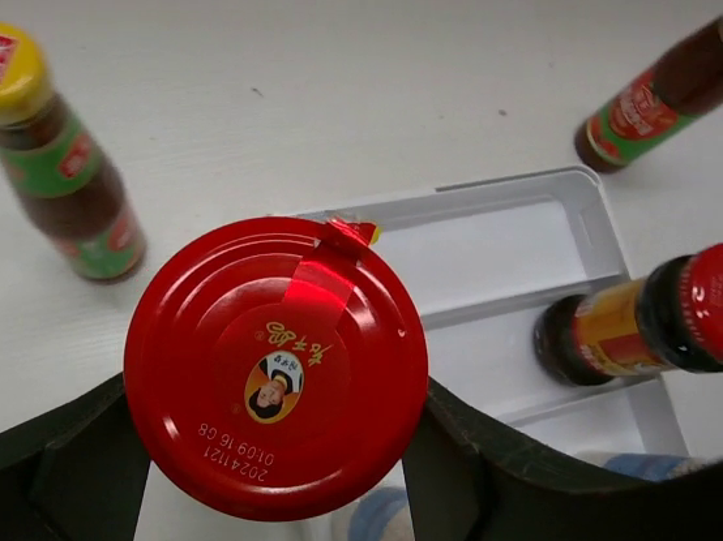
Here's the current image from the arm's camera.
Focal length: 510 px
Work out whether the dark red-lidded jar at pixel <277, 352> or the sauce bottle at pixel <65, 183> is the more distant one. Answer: the sauce bottle
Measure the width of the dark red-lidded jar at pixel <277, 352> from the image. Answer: 65 mm
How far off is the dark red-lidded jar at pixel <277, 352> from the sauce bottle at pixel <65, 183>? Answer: 165 mm
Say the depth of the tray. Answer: 387 mm
